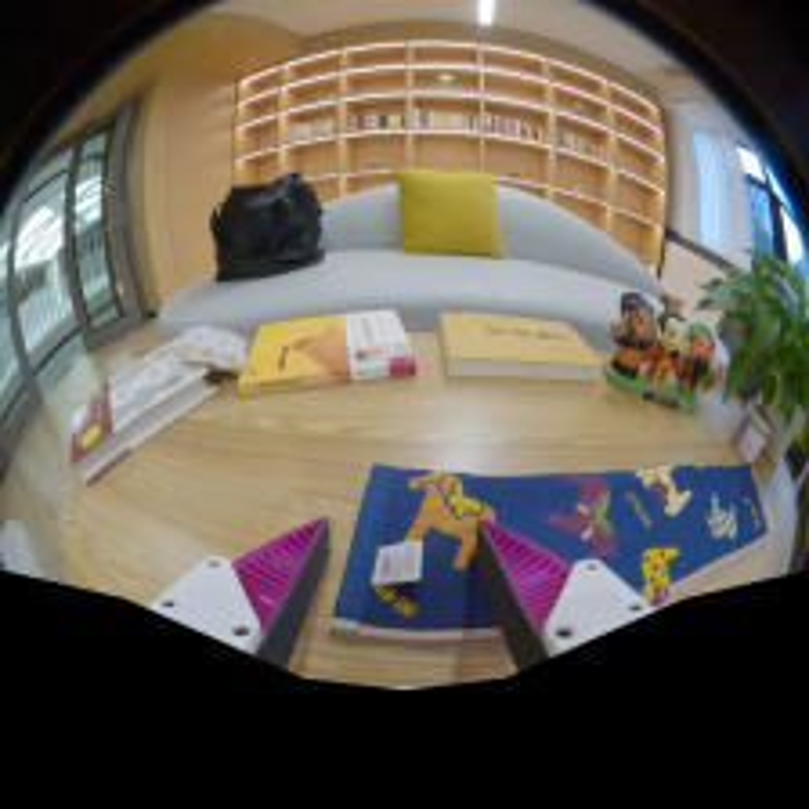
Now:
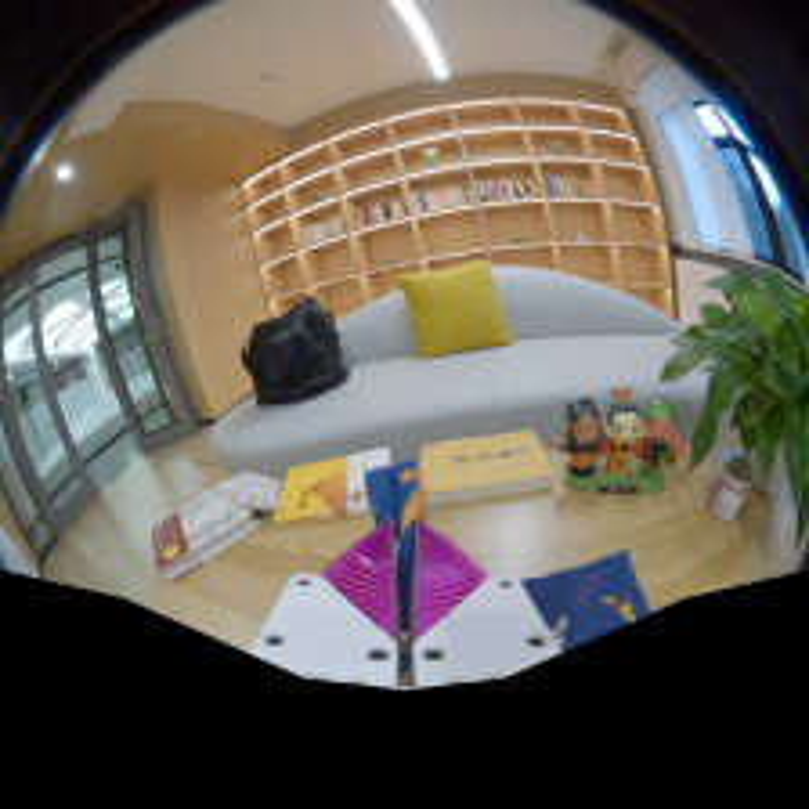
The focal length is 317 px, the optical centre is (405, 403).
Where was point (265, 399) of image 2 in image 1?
[227, 273]
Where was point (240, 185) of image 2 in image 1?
[237, 83]
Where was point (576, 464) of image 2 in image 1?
[624, 360]
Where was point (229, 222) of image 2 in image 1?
[217, 115]
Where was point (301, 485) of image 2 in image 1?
[278, 343]
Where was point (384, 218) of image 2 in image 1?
[379, 126]
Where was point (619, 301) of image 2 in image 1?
[616, 251]
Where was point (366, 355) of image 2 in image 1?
[344, 242]
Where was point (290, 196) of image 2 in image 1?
[286, 95]
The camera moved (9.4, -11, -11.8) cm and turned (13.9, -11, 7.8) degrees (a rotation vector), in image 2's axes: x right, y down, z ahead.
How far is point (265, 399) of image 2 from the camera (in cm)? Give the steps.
Match in image 1: (227, 273)
Lens distortion: too large to triangulate
Depth by eye ≈ 111.9 cm
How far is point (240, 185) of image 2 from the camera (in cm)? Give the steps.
Match in image 1: (237, 83)
Lens distortion: too large to triangulate
Depth by eye ≈ 219.4 cm
